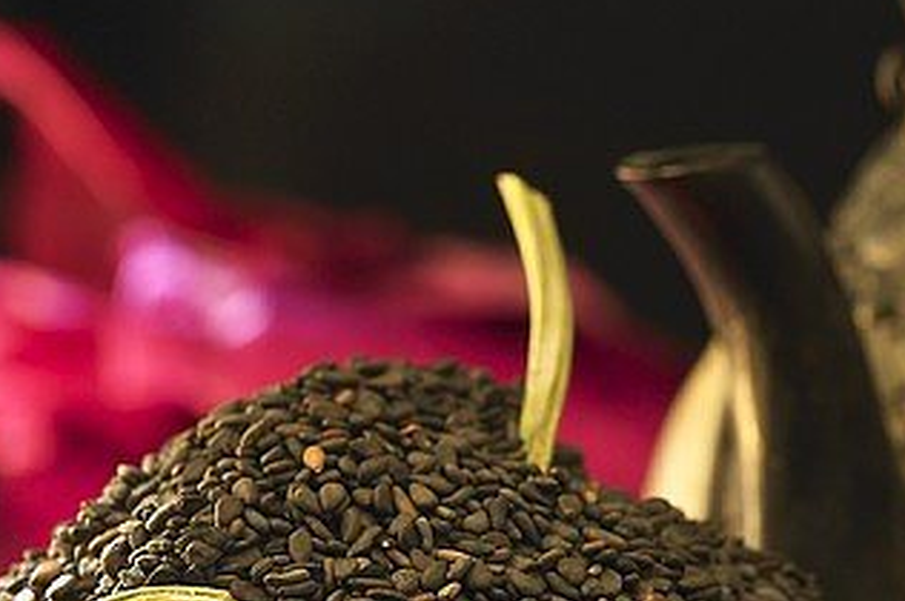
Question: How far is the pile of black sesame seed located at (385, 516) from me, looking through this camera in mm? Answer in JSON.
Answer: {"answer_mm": 378}

